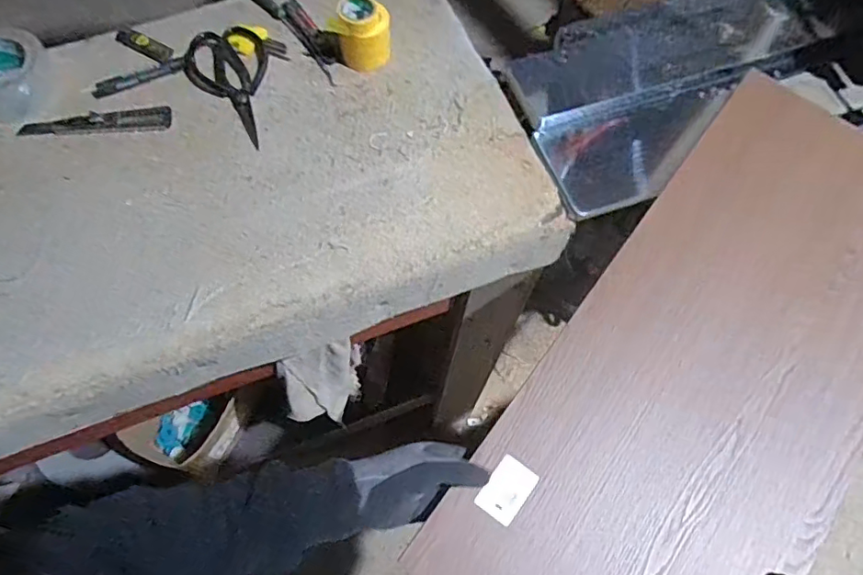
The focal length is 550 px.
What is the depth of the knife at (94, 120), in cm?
70.5
